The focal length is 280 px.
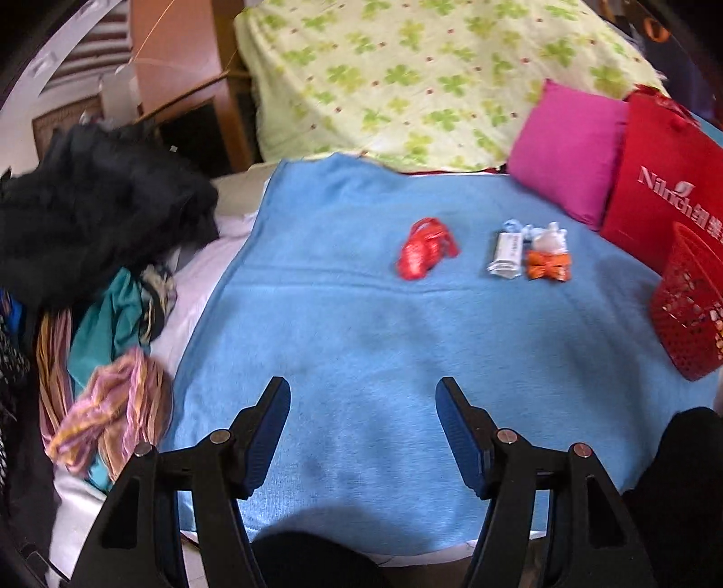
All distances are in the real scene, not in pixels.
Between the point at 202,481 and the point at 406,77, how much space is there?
1114 mm

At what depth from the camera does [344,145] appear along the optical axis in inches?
32.15

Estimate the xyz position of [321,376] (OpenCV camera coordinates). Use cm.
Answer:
(-4.0, 6.6, 27.4)

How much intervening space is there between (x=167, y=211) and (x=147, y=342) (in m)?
0.234

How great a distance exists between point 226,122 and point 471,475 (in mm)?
1046

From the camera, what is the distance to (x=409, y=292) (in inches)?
13.84

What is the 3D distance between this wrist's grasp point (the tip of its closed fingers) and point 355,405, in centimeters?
12.7

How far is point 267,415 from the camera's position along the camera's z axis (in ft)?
0.287

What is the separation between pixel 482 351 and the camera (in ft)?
0.877

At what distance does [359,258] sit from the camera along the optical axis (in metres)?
0.416

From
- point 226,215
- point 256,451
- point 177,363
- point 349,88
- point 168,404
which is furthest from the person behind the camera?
point 349,88

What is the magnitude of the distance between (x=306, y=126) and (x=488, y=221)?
78.2 cm

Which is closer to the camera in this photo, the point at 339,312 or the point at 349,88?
the point at 339,312

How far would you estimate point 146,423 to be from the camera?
0.222m

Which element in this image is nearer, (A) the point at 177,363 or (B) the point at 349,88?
(A) the point at 177,363

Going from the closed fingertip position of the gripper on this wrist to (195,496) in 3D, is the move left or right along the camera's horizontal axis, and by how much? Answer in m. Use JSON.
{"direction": "left", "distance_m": 0.041}

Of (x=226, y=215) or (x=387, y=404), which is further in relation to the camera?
(x=226, y=215)

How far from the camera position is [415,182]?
2.156ft

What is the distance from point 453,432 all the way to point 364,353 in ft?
0.651

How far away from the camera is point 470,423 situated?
0.081 m

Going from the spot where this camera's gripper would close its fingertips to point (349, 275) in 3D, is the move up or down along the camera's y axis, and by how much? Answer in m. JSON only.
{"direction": "up", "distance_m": 0.083}

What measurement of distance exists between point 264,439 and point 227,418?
0.686 feet

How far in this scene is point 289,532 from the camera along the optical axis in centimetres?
17.1

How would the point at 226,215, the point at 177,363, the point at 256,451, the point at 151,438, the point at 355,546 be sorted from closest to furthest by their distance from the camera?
the point at 256,451 → the point at 355,546 → the point at 151,438 → the point at 177,363 → the point at 226,215

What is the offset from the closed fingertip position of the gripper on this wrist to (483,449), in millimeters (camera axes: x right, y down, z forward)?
(36, 6, -62)

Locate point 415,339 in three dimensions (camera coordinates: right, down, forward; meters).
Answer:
(0.059, 0.031, 0.293)

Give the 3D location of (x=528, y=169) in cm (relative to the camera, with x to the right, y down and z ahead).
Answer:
(43.2, -36.4, 55.3)
